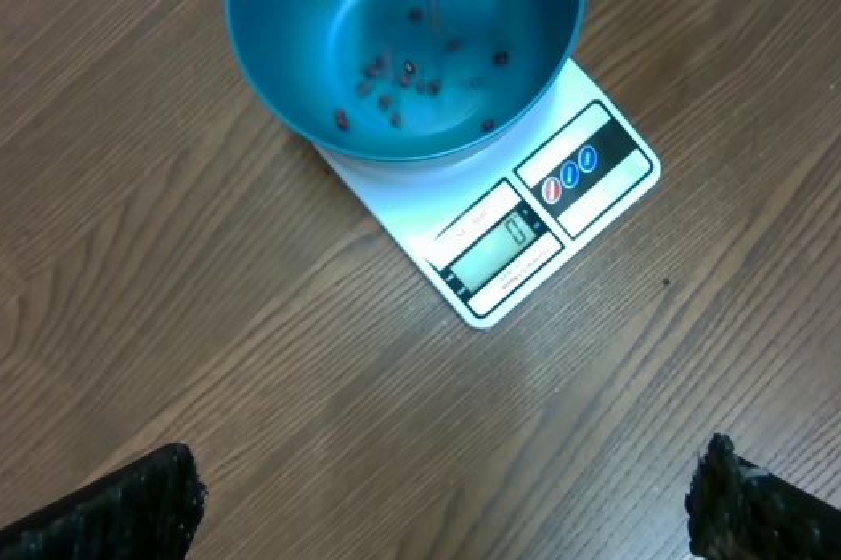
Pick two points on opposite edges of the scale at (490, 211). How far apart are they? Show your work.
Actual size: about 15.3 cm
Opposite edges: (399, 244), (592, 78)
Size in pixels = sqrt((592 - 399)^2 + (244 - 78)^2) = 255 px
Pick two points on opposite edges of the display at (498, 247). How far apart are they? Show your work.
Actual size: about 5.2 cm
Opposite edges: (461, 280), (526, 223)
Size in pixels = sqrt((526 - 461)^2 + (280 - 223)^2) = 86 px
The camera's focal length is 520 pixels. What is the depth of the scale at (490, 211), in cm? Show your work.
Depth = focal length * actual size / size in pixels = 520 * 15.3 / 255 = 31.2 cm
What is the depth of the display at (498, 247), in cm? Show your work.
Depth = focal length * actual size / size in pixels = 520 * 5.2 / 86 = 31.4 cm
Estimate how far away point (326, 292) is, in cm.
33.4
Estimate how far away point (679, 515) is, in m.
0.311
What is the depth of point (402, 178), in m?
0.312
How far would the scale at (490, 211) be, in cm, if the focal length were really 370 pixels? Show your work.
Depth = focal length * actual size / size in pixels = 370 * 15.3 / 255 = 22.2 cm
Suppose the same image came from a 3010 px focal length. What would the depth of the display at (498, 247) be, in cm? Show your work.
Depth = focal length * actual size / size in pixels = 3010 * 5.2 / 86 = 182.0 cm
